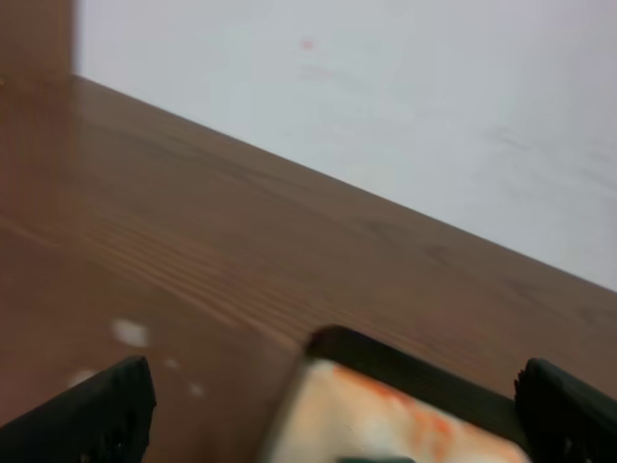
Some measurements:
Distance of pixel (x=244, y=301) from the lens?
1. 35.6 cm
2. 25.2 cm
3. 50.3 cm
1

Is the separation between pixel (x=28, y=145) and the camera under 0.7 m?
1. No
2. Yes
2

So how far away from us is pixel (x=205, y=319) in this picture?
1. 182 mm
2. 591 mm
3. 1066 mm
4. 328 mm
4

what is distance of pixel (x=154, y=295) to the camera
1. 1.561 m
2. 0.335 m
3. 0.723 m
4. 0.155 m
2

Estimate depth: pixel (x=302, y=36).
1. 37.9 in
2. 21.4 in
2

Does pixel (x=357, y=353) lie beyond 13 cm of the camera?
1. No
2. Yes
2

